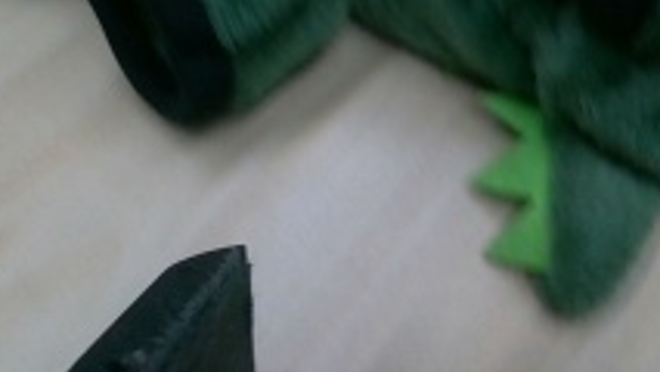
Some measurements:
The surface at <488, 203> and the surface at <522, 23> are 42 millimeters apart.
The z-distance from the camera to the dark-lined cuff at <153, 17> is 149 millimeters.
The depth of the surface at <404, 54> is 182 millimeters.
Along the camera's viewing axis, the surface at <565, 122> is 153 millimeters out.
